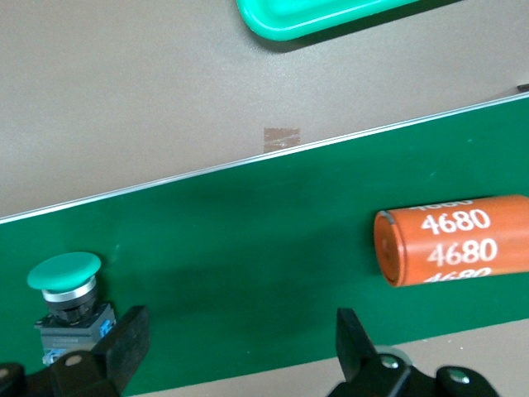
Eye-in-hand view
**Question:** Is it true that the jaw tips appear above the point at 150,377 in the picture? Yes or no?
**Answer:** Yes.

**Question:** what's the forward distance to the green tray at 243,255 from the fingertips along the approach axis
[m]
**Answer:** About 0.046 metres.

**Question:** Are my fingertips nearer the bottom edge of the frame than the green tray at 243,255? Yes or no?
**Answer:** Yes.

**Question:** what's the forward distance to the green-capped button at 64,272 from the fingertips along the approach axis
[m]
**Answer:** About 0.028 metres.

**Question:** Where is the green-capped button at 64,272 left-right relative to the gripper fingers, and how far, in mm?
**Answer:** Left: 110 millimetres.

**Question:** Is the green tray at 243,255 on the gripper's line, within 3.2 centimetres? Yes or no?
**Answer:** Yes.

